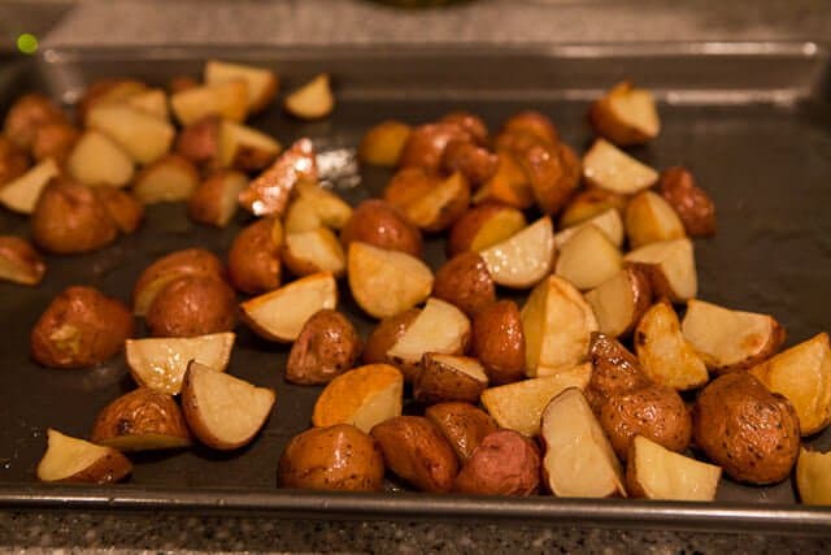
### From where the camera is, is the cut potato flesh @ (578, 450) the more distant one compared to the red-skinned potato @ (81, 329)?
Nope

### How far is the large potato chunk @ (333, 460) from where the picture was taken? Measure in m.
0.462 m

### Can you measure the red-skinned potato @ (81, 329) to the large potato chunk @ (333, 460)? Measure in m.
0.133 m

